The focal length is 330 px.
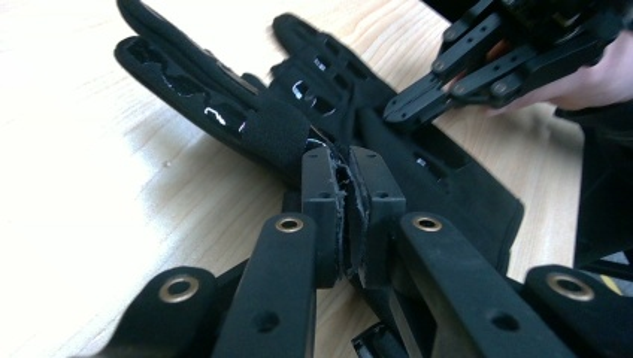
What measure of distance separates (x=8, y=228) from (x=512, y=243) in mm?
270

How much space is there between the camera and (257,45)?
23.1 centimetres

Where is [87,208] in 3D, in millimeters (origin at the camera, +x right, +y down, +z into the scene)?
(-99, 12, 138)

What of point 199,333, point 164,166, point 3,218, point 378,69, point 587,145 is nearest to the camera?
point 199,333

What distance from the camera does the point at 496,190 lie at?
0.770ft

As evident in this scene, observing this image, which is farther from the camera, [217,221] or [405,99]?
[405,99]

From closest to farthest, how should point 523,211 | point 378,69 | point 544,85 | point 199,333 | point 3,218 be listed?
point 199,333 → point 3,218 → point 544,85 → point 523,211 → point 378,69

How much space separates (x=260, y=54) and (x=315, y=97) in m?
0.05

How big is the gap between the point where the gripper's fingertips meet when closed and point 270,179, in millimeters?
74

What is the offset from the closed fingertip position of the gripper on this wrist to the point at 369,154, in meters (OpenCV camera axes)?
(0.008, -0.011, 0.001)

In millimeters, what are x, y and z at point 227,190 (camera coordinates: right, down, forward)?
(-45, 6, 165)

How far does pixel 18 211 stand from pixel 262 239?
0.12 meters

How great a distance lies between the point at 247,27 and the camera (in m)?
0.24

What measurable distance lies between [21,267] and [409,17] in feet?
1.21

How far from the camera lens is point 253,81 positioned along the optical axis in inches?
7.95

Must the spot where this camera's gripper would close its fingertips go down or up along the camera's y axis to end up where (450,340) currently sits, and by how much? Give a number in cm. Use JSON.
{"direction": "down", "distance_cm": 2.4}

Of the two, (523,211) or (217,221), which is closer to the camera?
(217,221)

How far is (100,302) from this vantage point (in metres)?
0.12

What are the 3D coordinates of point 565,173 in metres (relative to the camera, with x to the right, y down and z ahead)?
(0.228, -0.005, 0.296)

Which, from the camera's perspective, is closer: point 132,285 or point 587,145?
point 132,285

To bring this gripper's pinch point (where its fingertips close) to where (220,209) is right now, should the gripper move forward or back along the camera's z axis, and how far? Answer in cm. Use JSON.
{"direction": "forward", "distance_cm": 4.7}

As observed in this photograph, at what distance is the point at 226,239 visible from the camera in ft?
0.50

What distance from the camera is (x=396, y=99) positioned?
21.8cm

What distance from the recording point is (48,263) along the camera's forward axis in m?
0.12

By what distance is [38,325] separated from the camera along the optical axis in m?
0.11

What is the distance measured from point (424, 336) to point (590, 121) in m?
0.28
